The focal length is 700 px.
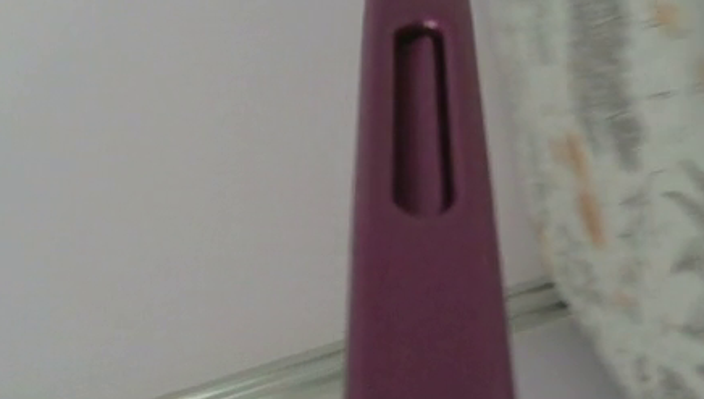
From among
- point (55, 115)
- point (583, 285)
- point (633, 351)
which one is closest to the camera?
point (633, 351)

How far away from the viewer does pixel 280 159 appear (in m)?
0.559

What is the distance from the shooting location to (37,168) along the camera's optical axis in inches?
21.39

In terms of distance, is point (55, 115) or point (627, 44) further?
point (55, 115)

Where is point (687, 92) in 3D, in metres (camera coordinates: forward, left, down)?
(0.250, -0.123, -0.039)

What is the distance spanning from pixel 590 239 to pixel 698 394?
0.426 feet

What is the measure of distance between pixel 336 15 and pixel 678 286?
0.312 m

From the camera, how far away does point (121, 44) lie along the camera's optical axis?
20.00 inches

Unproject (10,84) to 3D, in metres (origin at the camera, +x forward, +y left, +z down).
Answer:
(0.514, 0.241, -0.081)

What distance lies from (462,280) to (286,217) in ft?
1.739

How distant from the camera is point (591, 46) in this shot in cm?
33.4

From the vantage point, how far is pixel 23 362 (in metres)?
0.618

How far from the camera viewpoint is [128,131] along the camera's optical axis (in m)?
0.537

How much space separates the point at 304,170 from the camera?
0.566 m

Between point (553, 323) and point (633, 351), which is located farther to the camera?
point (553, 323)

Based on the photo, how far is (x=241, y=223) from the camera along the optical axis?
0.581m

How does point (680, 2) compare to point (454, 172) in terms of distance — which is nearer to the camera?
point (454, 172)

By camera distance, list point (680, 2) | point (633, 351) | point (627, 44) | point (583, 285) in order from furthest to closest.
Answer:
point (583, 285)
point (633, 351)
point (627, 44)
point (680, 2)

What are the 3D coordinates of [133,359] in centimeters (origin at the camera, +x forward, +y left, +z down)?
(63.0, 19.3, 14.3)

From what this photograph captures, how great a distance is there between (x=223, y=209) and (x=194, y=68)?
0.381 ft

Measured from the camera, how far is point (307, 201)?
1.897 feet

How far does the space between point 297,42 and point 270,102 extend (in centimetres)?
5.0

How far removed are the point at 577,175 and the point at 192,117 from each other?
28.5 cm
